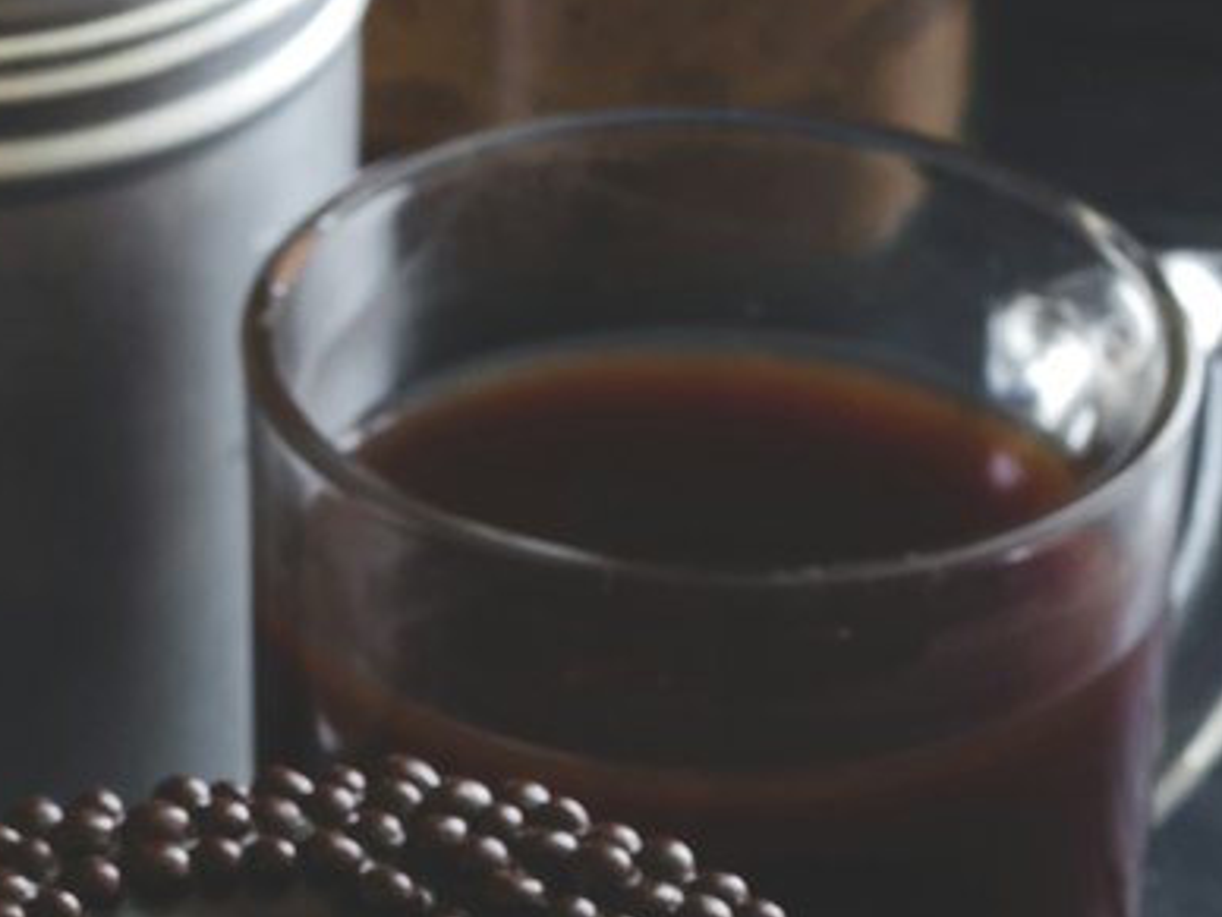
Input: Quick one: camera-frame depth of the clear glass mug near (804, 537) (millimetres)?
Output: Roughly 683 millimetres.
